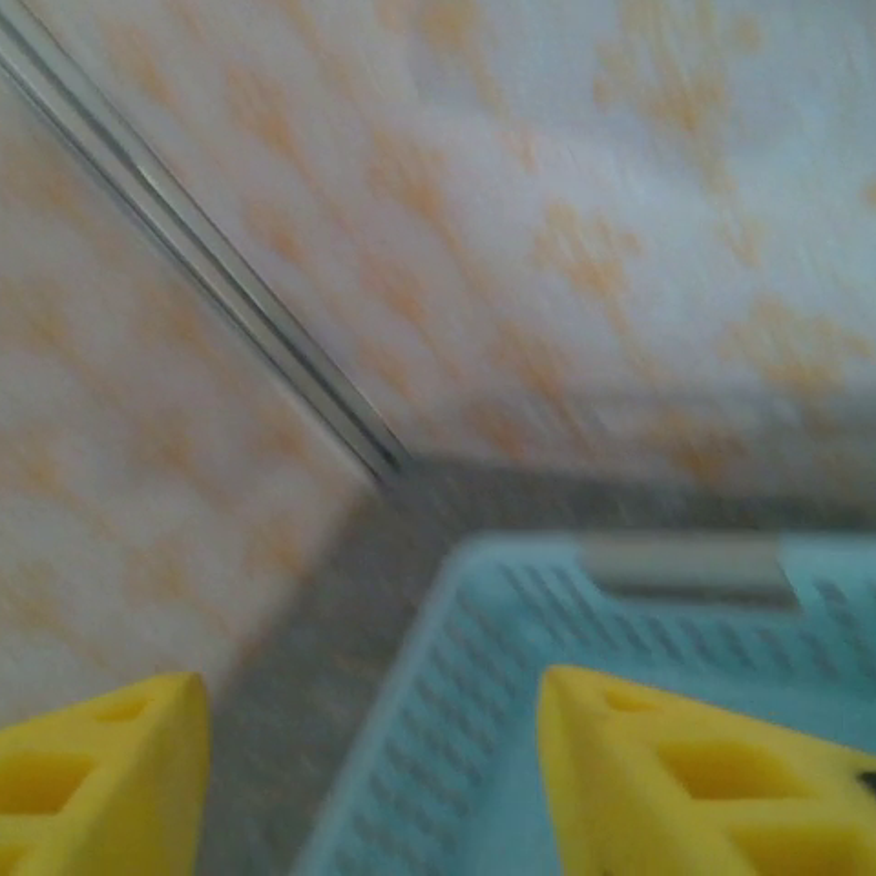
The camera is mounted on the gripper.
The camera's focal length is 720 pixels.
Question: Fingertips to the blue basket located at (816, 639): how far in cm? Digits only.
Answer: 22.9

